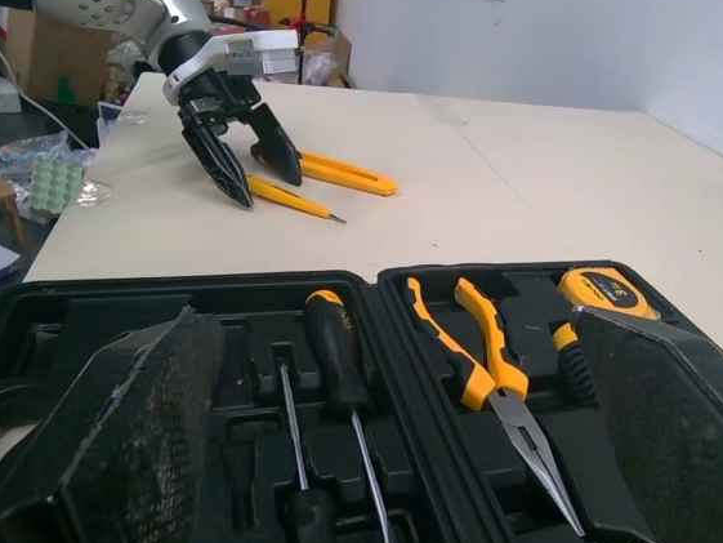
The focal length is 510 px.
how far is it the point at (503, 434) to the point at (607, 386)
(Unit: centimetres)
About 14.9 centimetres.

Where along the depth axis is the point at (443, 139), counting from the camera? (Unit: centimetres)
60.5 centimetres, roughly.

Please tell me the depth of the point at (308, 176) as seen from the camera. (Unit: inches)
18.5 inches from the camera.

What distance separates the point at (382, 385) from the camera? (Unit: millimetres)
About 240 millimetres.

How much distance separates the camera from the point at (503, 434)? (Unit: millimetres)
Roughly 224 millimetres from the viewpoint.

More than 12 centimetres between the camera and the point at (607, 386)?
No.

